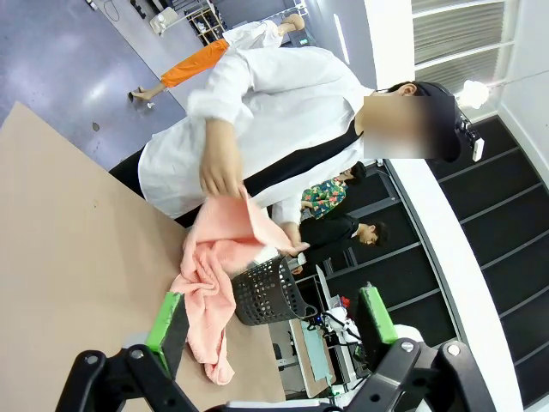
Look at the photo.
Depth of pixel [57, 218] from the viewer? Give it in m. 0.45 meters
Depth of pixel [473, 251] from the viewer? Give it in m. 3.51 meters
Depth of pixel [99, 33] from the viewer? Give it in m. 2.26 meters
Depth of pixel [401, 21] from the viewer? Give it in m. 2.67 meters
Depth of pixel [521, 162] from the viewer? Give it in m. 3.59 meters
